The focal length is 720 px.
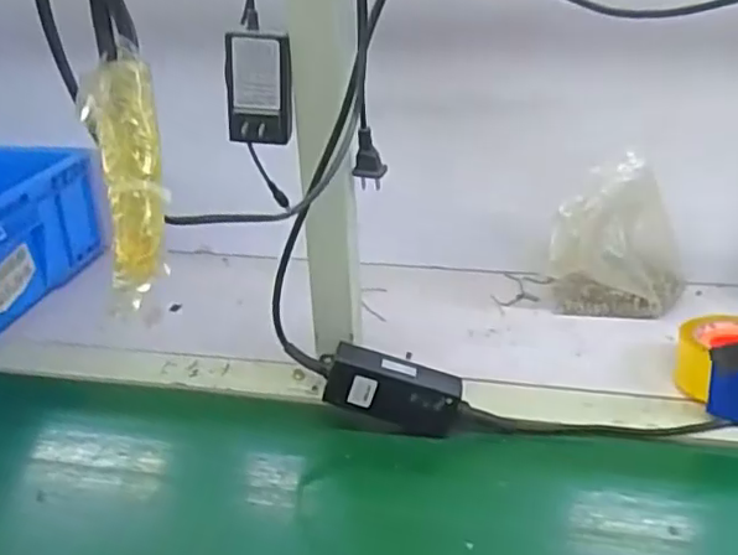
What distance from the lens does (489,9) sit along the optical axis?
0.881 m

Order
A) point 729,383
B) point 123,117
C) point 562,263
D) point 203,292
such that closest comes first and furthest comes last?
point 123,117, point 729,383, point 562,263, point 203,292

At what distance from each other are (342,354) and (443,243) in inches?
15.00

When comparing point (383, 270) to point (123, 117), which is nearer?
point (123, 117)

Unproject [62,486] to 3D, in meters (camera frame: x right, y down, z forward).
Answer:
(-0.256, 0.174, 0.605)

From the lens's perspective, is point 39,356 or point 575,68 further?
point 575,68

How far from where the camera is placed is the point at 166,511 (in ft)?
1.834

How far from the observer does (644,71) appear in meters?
0.945

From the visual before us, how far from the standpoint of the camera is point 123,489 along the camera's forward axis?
590mm

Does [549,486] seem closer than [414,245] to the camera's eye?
Yes

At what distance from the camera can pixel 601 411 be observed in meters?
0.655

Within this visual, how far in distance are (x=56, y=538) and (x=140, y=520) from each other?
2.56 inches

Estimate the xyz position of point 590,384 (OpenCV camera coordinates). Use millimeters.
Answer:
(214, 104, 701)

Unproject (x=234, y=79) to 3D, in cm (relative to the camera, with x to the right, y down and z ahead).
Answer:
(-10.3, -15.1, 55.5)

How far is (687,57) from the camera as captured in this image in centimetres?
94.1

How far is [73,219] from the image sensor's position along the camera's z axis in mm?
939

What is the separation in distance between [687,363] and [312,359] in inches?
13.66

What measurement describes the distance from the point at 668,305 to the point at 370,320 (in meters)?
0.327

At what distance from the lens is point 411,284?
0.890 metres

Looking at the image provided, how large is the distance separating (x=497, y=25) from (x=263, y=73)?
0.442 meters

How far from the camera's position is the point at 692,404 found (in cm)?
65.1

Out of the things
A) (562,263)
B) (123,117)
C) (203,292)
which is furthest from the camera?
(203,292)

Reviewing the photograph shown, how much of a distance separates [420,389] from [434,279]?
305 mm
